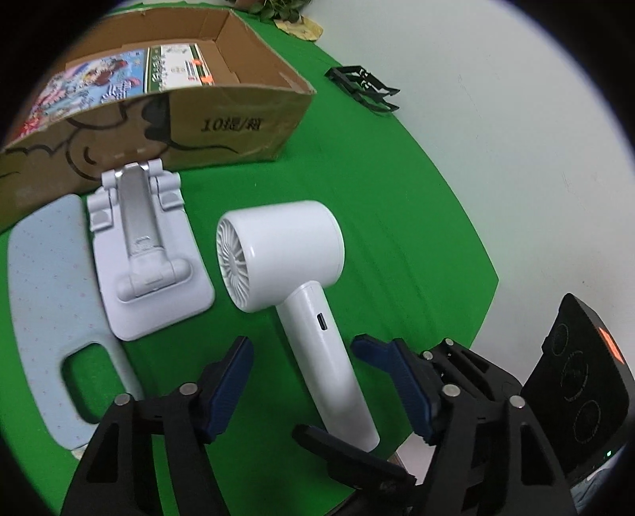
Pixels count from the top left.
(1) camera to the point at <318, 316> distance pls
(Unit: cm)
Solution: The camera is 12.5 cm from the point at <318, 316>.
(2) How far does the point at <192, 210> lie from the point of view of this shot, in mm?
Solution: The point at <192, 210> sits about 154 mm away.
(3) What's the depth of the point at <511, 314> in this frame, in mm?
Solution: Its depth is about 426 mm.
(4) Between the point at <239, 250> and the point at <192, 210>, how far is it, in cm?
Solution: About 7.9 cm, straight-line.
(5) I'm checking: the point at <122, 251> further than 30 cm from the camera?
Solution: no
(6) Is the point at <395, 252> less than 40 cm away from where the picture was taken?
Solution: yes
